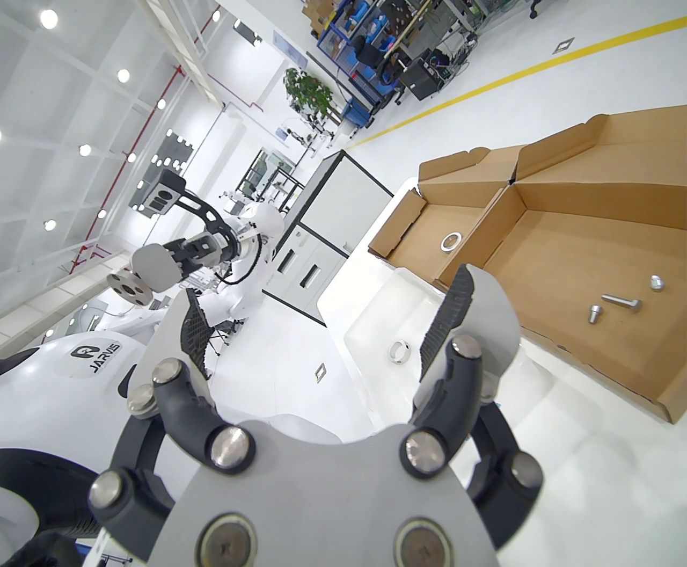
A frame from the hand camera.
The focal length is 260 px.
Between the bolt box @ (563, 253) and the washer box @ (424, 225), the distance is 1.2ft.
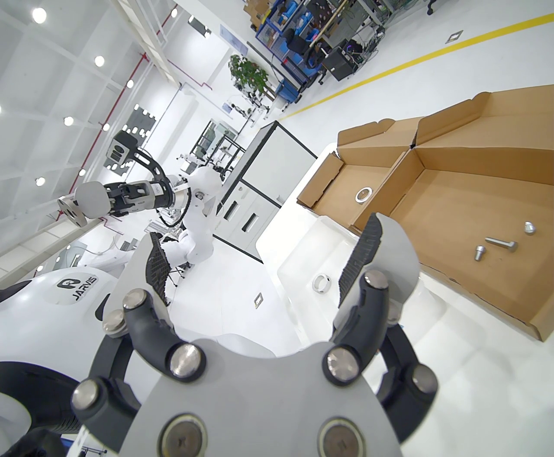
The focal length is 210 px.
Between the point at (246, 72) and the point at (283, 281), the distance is 19.1ft.
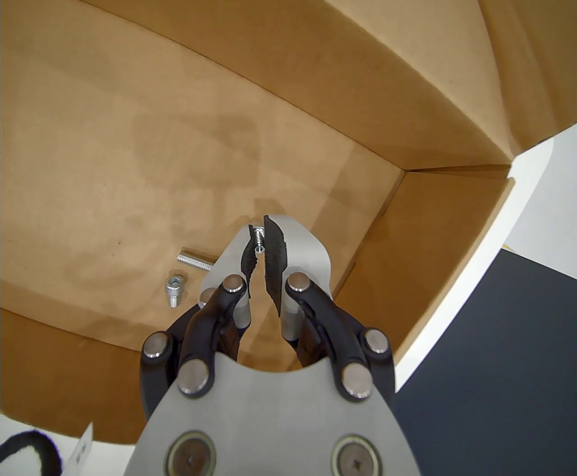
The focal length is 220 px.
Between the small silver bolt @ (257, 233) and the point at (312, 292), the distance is 0.2ft.
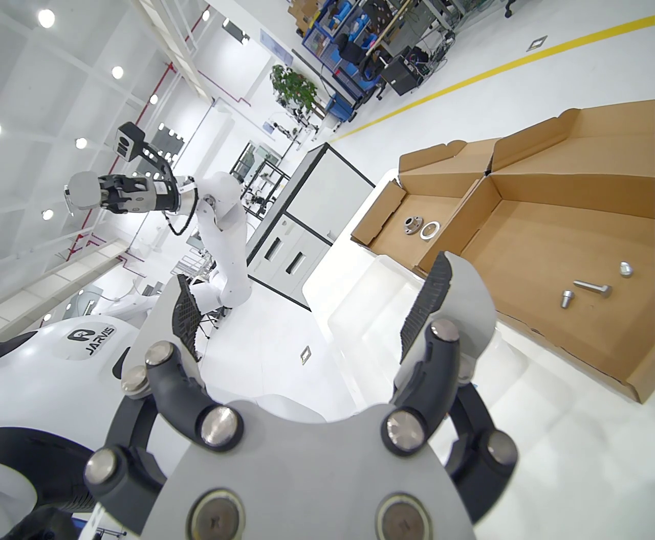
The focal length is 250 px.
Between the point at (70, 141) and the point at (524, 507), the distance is 18.8ft.
